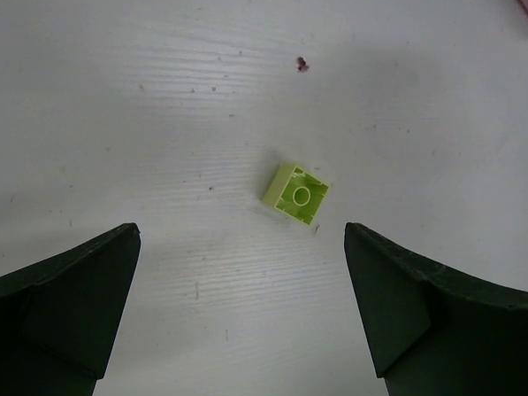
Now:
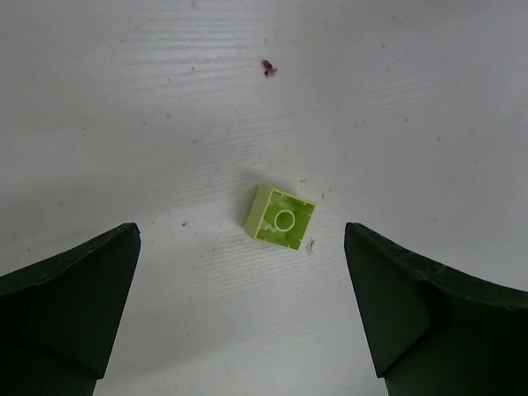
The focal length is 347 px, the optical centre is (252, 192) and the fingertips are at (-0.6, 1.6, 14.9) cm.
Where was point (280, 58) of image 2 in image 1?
[314, 57]
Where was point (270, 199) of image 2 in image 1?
[292, 174]
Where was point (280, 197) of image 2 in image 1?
[299, 175]
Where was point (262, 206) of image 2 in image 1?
[284, 180]
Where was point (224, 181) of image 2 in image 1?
[251, 155]
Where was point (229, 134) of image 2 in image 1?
[260, 117]
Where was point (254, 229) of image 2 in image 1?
[273, 201]
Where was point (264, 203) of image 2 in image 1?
[287, 177]
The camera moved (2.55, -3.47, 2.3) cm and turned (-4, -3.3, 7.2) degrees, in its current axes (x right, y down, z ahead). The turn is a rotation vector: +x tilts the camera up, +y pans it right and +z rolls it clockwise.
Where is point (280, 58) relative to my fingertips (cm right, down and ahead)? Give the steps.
Same point in image 1: (314, 57)
Lens distortion: small
Without the rotation = (314, 57) rotated by (4, 3.3, -7.2) degrees = (317, 18)
Disparity in y = 18 - 58 = -40 px
Pixels from centre = 18 - 192 = -174 px
Depth = (focal length * move down - pixels from centre * move ahead) / disparity = (347 * (-3.47) - (-174) * 2.3) / (-40) = (-1204.09 - (-400.2)) / (-40) = -803.89 / (-40) = 20.1 cm
Right of the camera = (x - centre x) * depth / focal length = (280 - 252) * 20.1 / 347 = 1.6 cm
Down from the camera = (y - centre y) * depth / focal length = (58 - 192) * 20.1 / 347 = -7.8 cm
From the fingertips = (right, down, depth) - fingertips = (1.6, -7.8, 20.1) - (-0.6, 1.6, 14.9) = (2.2, -9.4, 5.2) cm
If I closed now, would that point be between the fingertips? no
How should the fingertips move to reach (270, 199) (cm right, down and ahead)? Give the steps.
Same point in image 1: (292, 174)
Lens distortion: small
Without the rotation = (292, 174) rotated by (4, 3.3, -7.2) degrees = (309, 143)
Disparity in y = 143 - 199 = -56 px
Pixels from centre = 143 - 192 = -49 px
Depth = (focal length * move down - pixels from centre * move ahead) / disparity = (347 * (-3.47) - (-49) * 2.3) / (-56) = (-1204.09 - (-112.7)) / (-56) = -1091.39 / (-56) = 19.5 cm
Right of the camera = (x - centre x) * depth / focal length = (270 - 252) * 19.5 / 347 = 1.0 cm
Down from the camera = (y - centre y) * depth / focal length = (199 - 192) * 19.5 / 347 = 0.4 cm
From the fingertips = (right, down, depth) - fingertips = (1.0, 0.4, 19.5) - (-0.6, 1.6, 14.9) = (1.6, -1.2, 4.6) cm
If I closed now, would that point be between the fingertips? no
